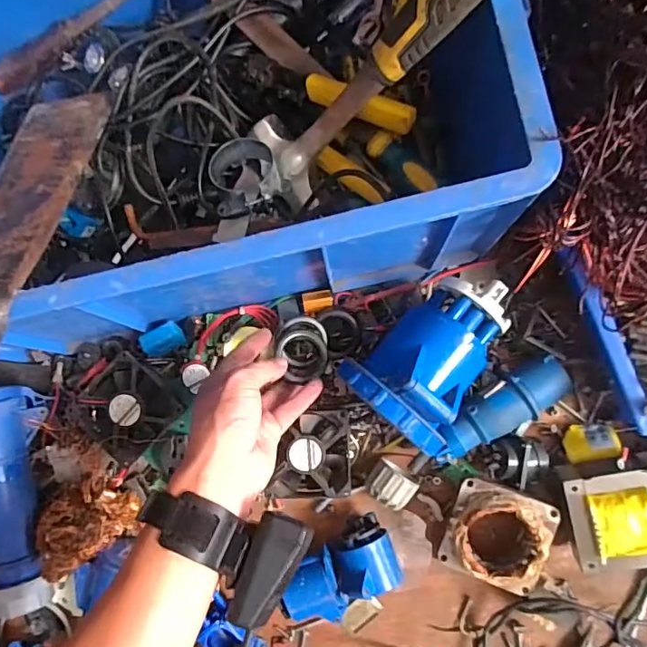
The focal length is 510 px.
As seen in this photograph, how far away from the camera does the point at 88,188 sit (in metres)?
0.474

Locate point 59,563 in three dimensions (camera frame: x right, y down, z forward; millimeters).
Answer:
(-221, 200, 397)

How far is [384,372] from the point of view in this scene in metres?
0.399

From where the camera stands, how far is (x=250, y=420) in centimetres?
34.5

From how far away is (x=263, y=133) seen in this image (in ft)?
1.537

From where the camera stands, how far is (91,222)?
0.505 metres

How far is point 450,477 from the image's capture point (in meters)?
0.469

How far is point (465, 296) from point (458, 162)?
154mm

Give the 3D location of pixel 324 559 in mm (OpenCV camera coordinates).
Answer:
(1, 207, 434)

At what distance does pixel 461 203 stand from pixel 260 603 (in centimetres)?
26.9

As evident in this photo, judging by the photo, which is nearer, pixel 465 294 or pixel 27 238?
pixel 27 238

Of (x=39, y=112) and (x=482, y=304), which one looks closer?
(x=482, y=304)

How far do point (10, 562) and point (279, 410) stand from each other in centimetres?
28.3

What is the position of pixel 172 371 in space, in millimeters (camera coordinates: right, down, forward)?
(-145, 47, 480)

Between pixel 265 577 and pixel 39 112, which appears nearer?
pixel 265 577

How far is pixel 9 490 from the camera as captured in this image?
0.430 metres

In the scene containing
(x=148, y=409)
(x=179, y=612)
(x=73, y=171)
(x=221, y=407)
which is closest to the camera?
(x=179, y=612)

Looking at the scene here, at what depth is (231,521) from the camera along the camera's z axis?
1.014 ft

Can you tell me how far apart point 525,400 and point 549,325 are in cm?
8.8

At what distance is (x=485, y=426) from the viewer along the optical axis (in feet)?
1.459

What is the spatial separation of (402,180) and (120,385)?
1.026 feet

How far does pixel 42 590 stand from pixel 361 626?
29.6cm

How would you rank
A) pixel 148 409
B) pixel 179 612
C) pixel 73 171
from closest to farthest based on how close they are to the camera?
1. pixel 179 612
2. pixel 73 171
3. pixel 148 409
